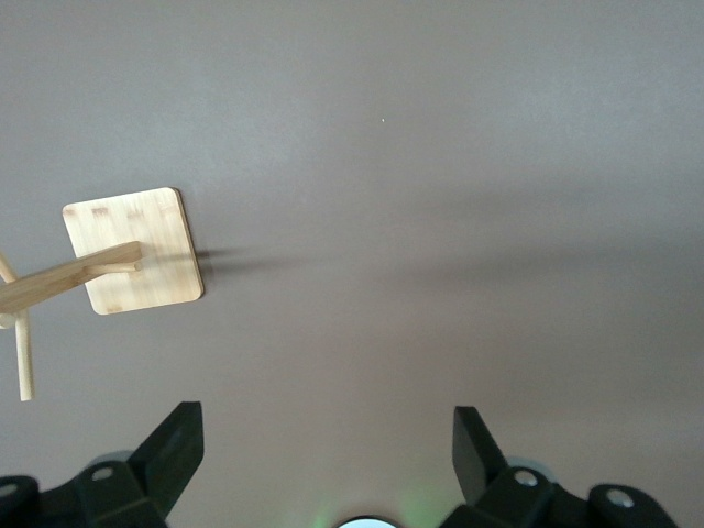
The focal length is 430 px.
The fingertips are 0.444 meters off the table.
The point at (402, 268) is 0.000 meters above the table.
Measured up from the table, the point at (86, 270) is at 0.144 meters.
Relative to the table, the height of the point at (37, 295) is 0.220 meters.
